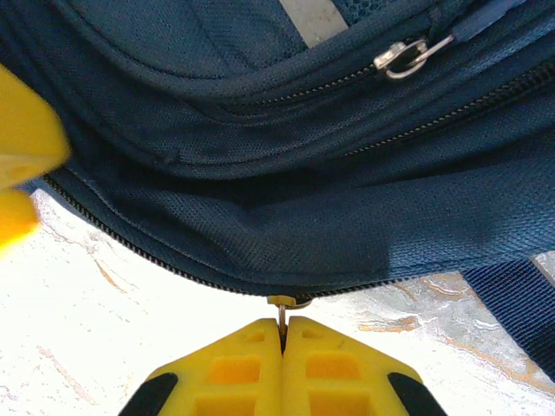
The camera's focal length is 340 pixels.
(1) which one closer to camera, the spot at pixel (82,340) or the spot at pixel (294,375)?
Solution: The spot at pixel (294,375)
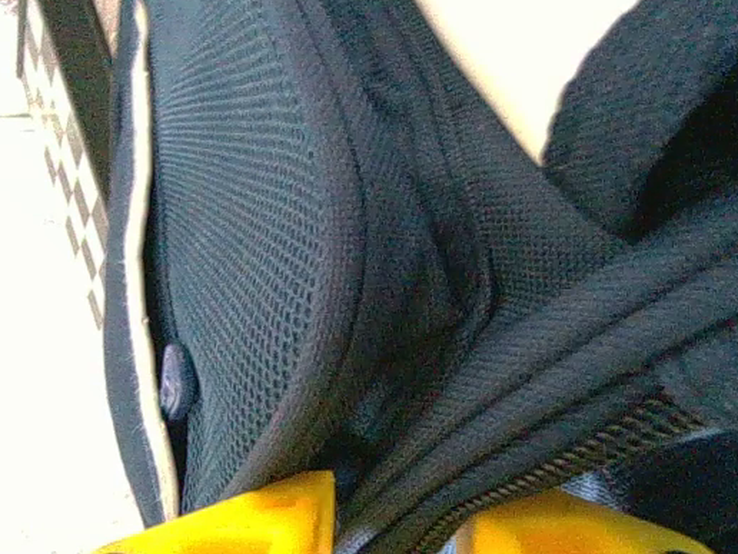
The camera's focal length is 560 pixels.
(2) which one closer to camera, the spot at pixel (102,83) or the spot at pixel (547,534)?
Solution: The spot at pixel (547,534)
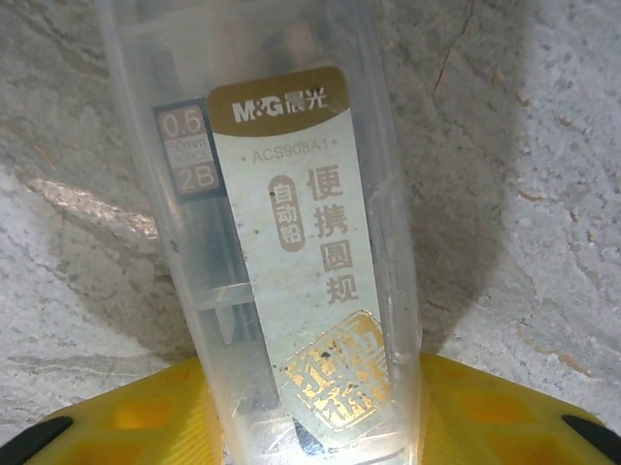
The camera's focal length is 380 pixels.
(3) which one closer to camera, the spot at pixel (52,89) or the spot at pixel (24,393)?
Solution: The spot at pixel (52,89)
